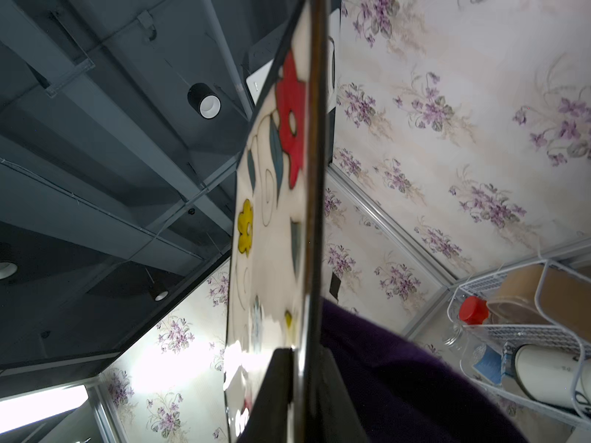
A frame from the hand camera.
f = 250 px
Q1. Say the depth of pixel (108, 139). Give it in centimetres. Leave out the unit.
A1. 209.6

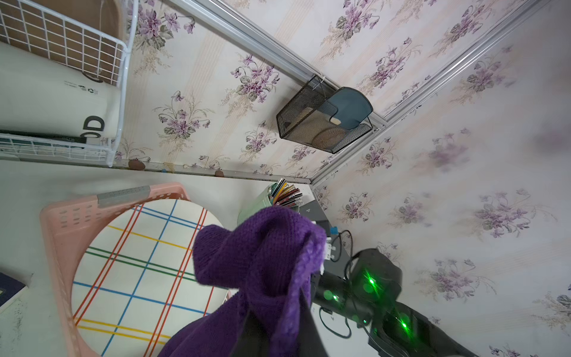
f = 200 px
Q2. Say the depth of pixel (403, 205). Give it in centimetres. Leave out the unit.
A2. 75.9

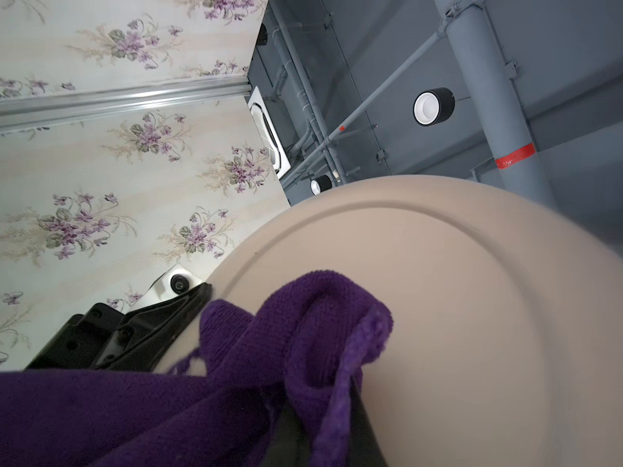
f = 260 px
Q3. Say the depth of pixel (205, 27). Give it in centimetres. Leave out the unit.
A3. 53.1

